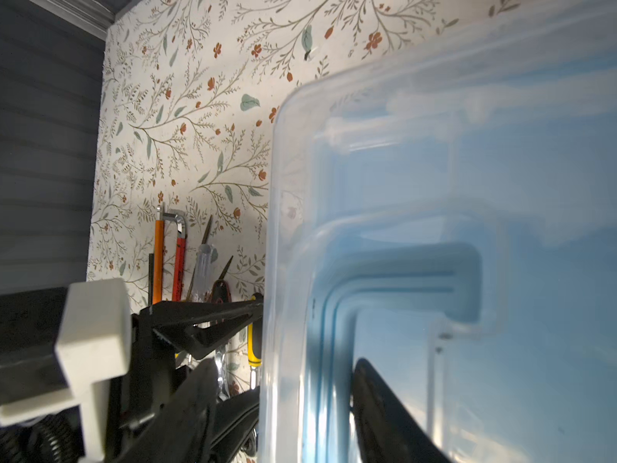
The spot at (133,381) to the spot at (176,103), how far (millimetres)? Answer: 355 mm
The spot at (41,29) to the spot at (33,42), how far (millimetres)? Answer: 32 mm
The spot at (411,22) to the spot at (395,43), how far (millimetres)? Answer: 16 mm
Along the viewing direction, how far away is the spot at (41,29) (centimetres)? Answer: 46.7 cm
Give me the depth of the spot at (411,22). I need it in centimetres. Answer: 20.2 cm
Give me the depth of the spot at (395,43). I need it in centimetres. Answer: 20.8 cm
